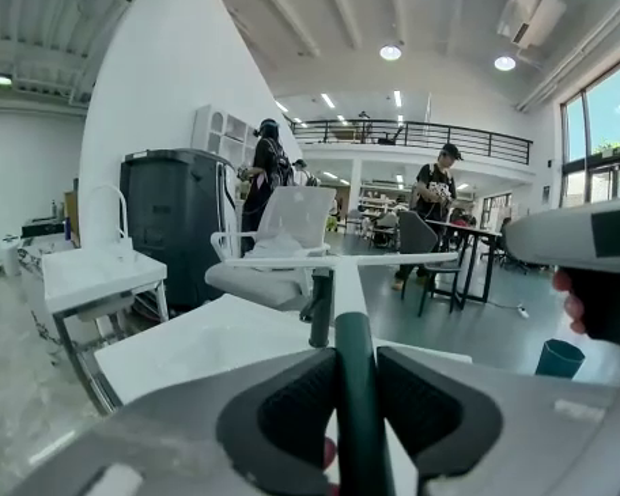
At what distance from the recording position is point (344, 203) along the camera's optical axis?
6753mm

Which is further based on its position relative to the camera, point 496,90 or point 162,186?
point 496,90

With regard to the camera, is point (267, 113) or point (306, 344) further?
point (267, 113)

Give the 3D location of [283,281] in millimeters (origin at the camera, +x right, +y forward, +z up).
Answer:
(-112, 862, -142)

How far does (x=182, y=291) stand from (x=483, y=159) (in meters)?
6.317

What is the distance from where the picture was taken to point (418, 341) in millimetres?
1140

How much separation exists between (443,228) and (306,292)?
1.580 meters

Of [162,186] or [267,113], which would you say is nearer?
[162,186]

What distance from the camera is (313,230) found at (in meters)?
1.100

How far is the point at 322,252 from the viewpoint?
1010 mm

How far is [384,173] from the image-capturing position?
217.94 inches

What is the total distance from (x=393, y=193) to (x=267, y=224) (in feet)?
17.362

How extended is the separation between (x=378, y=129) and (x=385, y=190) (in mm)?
1829

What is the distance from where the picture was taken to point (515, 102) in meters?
3.070

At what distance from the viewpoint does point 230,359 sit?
449 mm

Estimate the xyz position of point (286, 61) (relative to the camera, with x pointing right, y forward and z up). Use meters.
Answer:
(-1.005, 5.268, 5.907)

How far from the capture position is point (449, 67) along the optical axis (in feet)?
11.746
